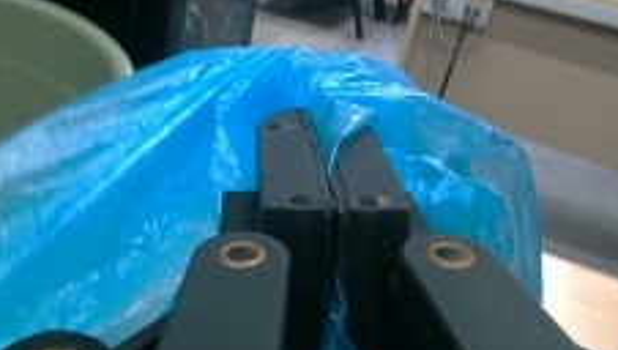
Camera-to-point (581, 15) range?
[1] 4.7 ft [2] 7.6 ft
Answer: [1]
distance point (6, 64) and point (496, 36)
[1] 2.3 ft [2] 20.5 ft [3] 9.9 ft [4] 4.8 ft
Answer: [4]
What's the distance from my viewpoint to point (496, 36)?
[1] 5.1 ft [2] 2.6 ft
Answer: [1]
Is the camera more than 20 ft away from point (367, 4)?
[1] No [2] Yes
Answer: [1]
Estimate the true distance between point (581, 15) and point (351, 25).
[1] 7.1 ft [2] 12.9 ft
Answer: [1]
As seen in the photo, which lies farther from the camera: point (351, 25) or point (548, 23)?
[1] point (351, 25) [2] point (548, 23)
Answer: [1]
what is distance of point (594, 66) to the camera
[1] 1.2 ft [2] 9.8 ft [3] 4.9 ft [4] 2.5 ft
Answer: [3]
